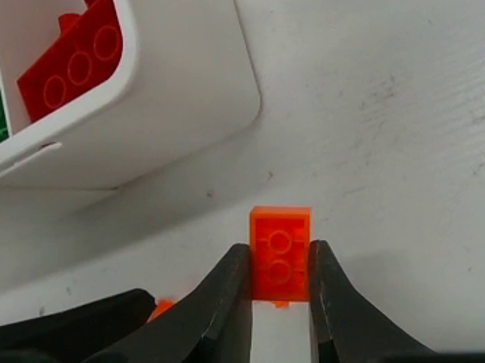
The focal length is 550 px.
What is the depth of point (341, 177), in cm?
21.9
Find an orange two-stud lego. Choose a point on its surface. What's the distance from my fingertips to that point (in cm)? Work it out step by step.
Where the fingertips would meet: pixel (282, 254), depth ~ 14.9 cm
Orange two-stud lego: pixel (278, 228), depth ~ 14.2 cm
Forward = object depth - fingertip depth = 14.2 - 14.9 = -0.7 cm
Right of the fingertips ~ -0.1 cm
Down from the fingertips ~ -0.8 cm
Total distance = sqrt(forward**2 + right**2 + down**2) = sqrt((-0.7)**2 + (-0.1)**2 + (-0.8)**2) = 1.1 cm
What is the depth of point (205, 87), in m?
0.191
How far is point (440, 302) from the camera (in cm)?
19.9
